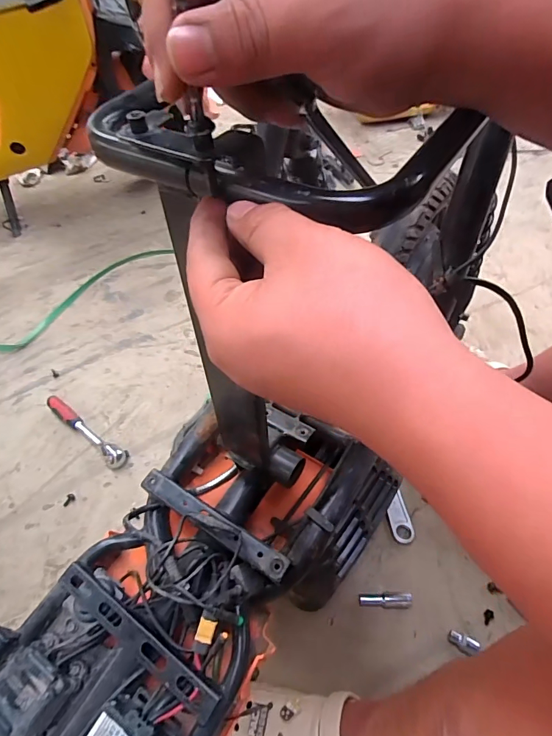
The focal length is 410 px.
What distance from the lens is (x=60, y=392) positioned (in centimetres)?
91.7

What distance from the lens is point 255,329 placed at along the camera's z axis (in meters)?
0.144

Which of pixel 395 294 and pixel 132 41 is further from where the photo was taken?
pixel 132 41

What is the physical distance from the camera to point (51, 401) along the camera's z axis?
87.0 cm

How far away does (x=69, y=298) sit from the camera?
1117 millimetres

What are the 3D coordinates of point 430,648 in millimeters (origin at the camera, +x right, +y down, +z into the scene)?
(221, 401, 562)

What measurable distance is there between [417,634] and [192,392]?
0.605 metres

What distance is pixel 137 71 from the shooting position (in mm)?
1192

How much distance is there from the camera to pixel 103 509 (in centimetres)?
73.7

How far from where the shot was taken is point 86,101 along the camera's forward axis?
3.984ft

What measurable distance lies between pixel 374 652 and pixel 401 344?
61.8 centimetres

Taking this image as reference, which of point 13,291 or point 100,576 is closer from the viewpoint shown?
point 100,576

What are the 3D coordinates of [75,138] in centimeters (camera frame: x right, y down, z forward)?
(-63.8, -72.8, 134.5)

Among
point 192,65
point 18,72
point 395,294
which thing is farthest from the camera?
point 18,72

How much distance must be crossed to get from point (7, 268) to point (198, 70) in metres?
1.316

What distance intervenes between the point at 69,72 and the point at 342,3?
1316mm

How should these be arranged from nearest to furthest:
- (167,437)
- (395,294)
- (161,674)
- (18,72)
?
(395,294), (161,674), (167,437), (18,72)

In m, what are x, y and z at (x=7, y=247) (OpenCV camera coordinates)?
(-0.831, -0.369, 1.292)

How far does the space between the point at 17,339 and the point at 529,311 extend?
1.271 metres

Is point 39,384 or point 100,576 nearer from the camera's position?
point 100,576

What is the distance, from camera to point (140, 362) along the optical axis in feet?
3.144

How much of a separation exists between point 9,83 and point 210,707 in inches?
56.30

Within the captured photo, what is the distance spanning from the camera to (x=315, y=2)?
14.8 cm
